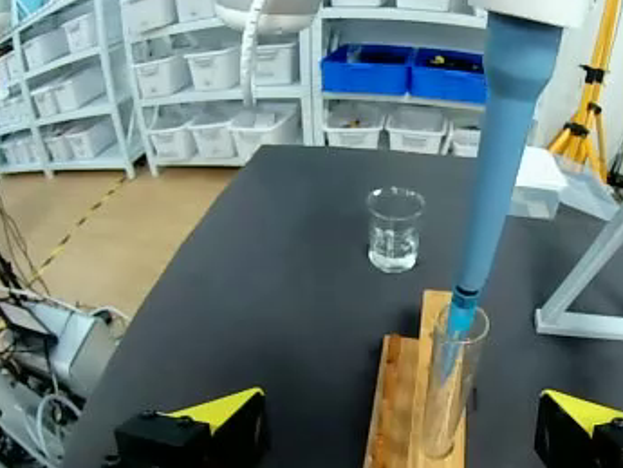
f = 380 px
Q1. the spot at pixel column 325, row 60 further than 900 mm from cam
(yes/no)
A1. Yes

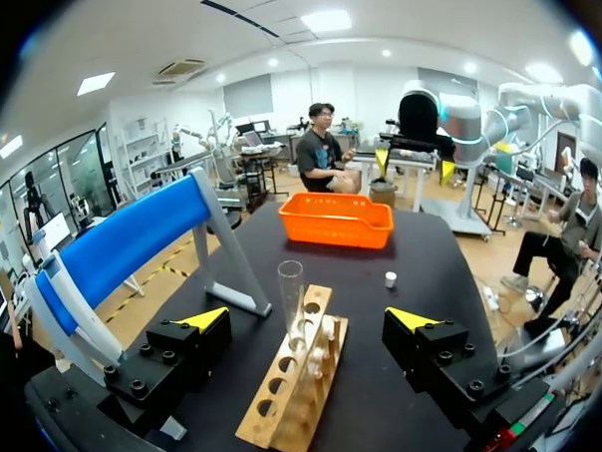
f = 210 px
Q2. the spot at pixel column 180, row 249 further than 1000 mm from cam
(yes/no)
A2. Yes

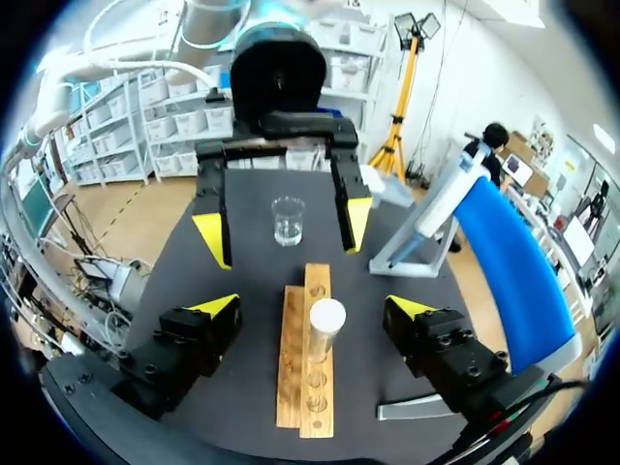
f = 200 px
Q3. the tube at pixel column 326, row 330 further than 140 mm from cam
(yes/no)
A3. No

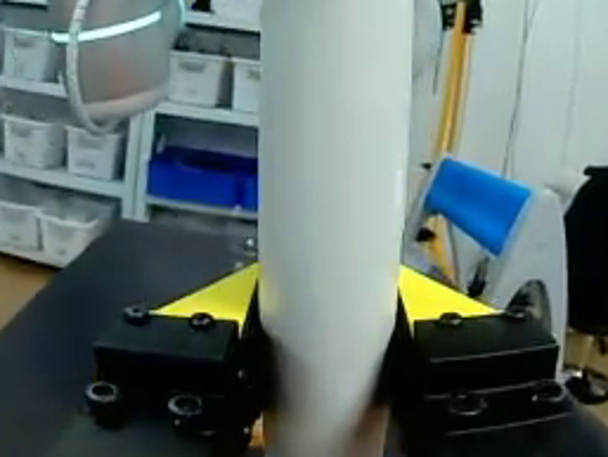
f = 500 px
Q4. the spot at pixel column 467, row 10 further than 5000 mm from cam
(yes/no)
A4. No

